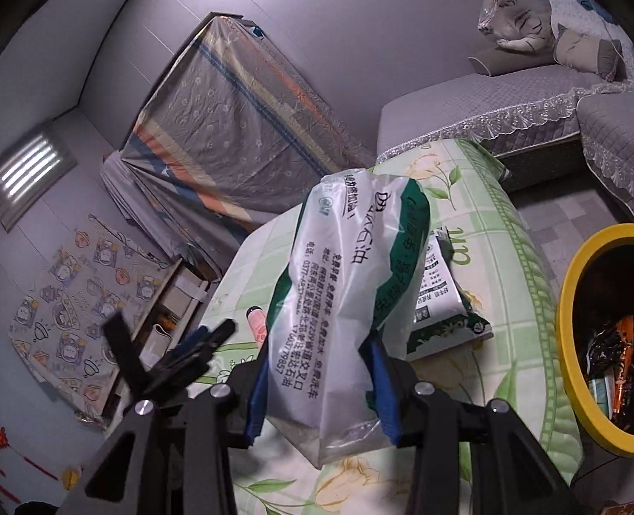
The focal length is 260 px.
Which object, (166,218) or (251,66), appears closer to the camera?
(251,66)

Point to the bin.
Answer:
(576, 318)

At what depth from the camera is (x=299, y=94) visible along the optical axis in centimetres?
128.7

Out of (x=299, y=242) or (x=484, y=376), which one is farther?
(x=484, y=376)

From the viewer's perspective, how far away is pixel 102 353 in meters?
1.580

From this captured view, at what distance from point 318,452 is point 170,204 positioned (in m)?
2.357

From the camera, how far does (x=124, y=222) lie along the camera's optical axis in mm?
2158

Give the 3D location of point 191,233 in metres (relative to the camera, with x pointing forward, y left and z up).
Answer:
(2.184, 1.139, 0.237)

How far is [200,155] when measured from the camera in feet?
5.344

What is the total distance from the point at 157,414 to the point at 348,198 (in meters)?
0.122

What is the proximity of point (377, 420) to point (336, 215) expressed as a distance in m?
0.094

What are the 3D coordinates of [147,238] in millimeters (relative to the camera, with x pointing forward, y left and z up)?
(2336, 1786, 234)

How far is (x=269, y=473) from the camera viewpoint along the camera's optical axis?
0.214m

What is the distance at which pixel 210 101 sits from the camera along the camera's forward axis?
4.378ft

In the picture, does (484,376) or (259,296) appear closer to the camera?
(484,376)

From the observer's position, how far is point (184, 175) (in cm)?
176.2

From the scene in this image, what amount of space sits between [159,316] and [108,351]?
2.113 ft

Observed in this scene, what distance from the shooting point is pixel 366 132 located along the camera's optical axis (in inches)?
72.69
